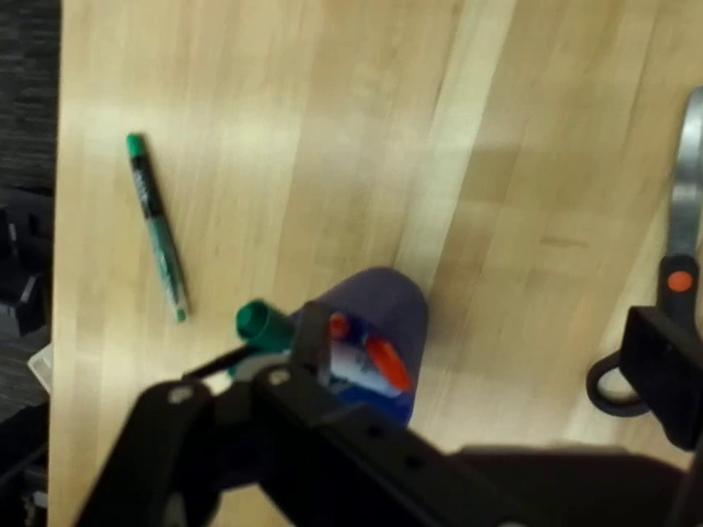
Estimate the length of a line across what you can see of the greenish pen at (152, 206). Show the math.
Physical size ≈ 13.6 cm
Endpoints: (133, 133), (184, 321)
Apparent size = sqrt((184 - 133)^2 + (321 - 133)^2) = 195 px
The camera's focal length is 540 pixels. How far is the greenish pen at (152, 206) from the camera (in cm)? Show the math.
Distance from the camera = focal length * physical size / apparent size = 540 * 13.6 / 195 = 37.7 cm
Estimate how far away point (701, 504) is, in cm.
7.2
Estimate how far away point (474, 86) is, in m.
0.31
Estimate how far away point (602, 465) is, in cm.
9.1
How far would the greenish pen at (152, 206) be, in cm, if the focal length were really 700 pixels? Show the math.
Distance from the camera = focal length * physical size / apparent size = 700 * 13.6 / 195 = 48.8 cm
